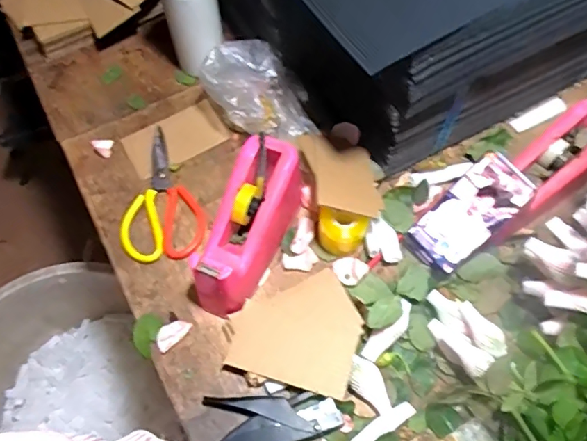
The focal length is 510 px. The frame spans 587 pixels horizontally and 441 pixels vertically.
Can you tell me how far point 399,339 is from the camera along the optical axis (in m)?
0.60

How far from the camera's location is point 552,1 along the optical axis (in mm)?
550

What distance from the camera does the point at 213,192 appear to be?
704mm

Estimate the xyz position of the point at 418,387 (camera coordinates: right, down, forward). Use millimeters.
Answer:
(142, 190, 583)

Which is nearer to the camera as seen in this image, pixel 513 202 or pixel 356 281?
pixel 513 202

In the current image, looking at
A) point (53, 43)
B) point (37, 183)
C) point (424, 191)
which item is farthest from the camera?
point (37, 183)

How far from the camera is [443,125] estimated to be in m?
0.66

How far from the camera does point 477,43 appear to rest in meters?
0.54

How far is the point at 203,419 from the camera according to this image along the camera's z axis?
0.57m

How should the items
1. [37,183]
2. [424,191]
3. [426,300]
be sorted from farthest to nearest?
[37,183] > [424,191] > [426,300]

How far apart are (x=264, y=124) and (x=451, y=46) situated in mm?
288

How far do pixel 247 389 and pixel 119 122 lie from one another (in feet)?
1.37

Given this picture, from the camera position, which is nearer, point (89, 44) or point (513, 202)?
point (513, 202)

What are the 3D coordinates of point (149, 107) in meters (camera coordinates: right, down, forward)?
(-0.214, -0.167, 0.757)

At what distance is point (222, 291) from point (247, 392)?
0.12 meters

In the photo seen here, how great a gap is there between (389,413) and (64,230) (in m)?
1.31

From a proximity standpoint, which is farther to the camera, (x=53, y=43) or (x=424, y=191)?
(x=53, y=43)

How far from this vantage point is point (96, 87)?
78.0 centimetres

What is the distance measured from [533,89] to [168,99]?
525 millimetres

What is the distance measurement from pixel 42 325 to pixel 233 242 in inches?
32.37

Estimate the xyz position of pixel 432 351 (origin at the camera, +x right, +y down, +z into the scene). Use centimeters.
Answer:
(16.3, 15.4, 60.0)

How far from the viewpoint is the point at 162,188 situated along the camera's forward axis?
2.269 feet

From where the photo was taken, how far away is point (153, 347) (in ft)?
1.97
